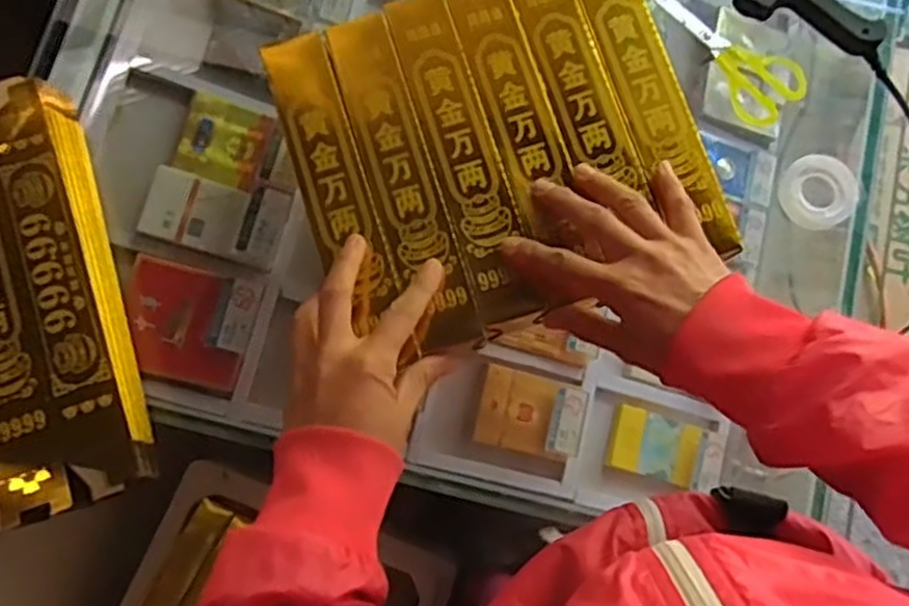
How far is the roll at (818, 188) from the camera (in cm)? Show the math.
Edge pixels: (776, 193), (859, 193)
Real size: about 5.7 cm
Size in the image = 859 - 776 = 83 px
Focal length: about 770 px
Distance = focal length * real size / size in the image = 770 * 5.7 / 83 = 52.9 cm
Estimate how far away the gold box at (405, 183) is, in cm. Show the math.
Edge pixels: (348, 22), (452, 348)
Real size: about 22.2 cm
Size in the image = sqrt((452 - 348)^2 + (348 - 22)^2) = 342 px
Distance = focal length * real size / size in the image = 770 * 22.2 / 342 = 50.0 cm
